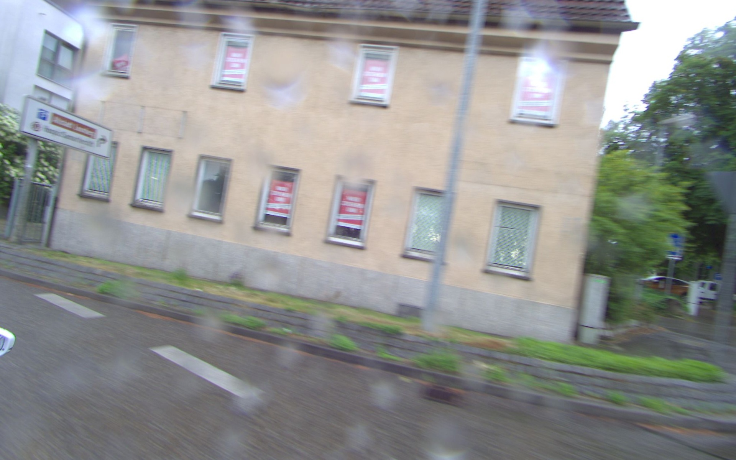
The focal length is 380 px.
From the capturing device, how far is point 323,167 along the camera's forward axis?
29.0 feet

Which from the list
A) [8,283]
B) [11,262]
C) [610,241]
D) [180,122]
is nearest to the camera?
[8,283]

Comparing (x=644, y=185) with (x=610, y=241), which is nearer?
(x=610, y=241)

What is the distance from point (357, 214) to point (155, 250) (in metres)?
5.24

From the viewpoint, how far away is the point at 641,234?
8.78 metres

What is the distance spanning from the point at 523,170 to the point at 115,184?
10.0m

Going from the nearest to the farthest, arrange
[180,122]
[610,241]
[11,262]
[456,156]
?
[456,156]
[11,262]
[610,241]
[180,122]

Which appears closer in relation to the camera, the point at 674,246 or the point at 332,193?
the point at 332,193

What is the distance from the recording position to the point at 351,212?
8842 mm

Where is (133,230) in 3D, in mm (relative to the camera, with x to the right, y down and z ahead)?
(-6075, -236, 9716)

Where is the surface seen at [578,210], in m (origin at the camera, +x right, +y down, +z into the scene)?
(4.31, -0.60, 7.81)

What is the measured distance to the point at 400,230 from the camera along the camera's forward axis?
845 centimetres

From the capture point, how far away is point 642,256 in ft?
31.1

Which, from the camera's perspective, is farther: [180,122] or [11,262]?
[180,122]

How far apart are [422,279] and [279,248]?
11.2 ft

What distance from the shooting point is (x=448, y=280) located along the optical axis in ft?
26.9

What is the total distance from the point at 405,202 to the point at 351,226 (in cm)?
137

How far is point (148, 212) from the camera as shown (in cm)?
968

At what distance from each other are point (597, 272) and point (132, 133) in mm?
12587

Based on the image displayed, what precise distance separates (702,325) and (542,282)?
12.2m

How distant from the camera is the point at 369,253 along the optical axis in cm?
856

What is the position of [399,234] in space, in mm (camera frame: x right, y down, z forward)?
(666, -134, 8464)

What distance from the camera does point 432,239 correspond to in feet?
27.6
